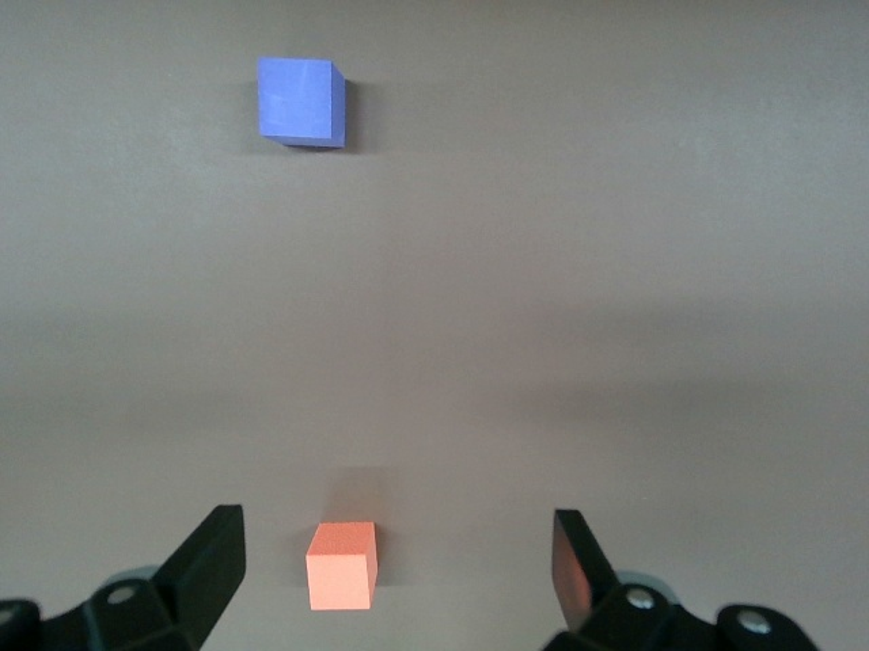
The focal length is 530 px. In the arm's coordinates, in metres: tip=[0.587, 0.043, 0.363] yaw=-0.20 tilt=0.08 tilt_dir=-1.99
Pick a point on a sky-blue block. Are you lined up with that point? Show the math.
Sky-blue block: pixel (303, 98)
Spot straight below the gripper: (429, 319)
Gap right in the image ≈ -0.096 m
Gap up in the image ≈ 0.193 m
Image right, in the arm's axes = (cos(yaw), sin(yaw)) = (cos(-0.20), sin(-0.20)) = (0.980, -0.199)
Image up, in the arm's axes = (-sin(yaw), cos(yaw)) = (0.199, 0.980)
Move = gap right * image right + gap up * image up = -0.096 * (0.980, -0.199) + 0.193 * (0.199, 0.980) = (-0.056, 0.208) m
Target = tip + move = (0.587, 0.043) + (-0.056, 0.208) = (0.531, 0.251) m
Distance to move = sqrt((-0.056)^2 + 0.208^2) = 0.215 m
Lined up (within 0.02 m)? 0.215 >= 0.02, so no
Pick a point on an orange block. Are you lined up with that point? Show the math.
Orange block: pixel (342, 552)
Spot straight below the gripper: (429, 319)
Gap right in the image ≈ -0.088 m
Gap up in the image ≈ -0.229 m
Image right, in the arm's axes = (cos(yaw), sin(yaw)) = (cos(-0.20), sin(-0.20)) = (0.980, -0.199)
Image up, in the arm's axes = (-sin(yaw), cos(yaw)) = (0.199, 0.980)
Move = gap right * image right + gap up * image up = -0.088 * (0.980, -0.199) + (-0.229) * (0.199, 0.980) = (-0.132, -0.207) m
Target = tip + move = (0.587, 0.043) + (-0.132, -0.207) = (0.455, -0.164) m
Distance to move = sqrt((-0.132)^2 + (-0.207)^2) = 0.246 m
Lined up (within 0.02 m)? 0.246 >= 0.02, so no
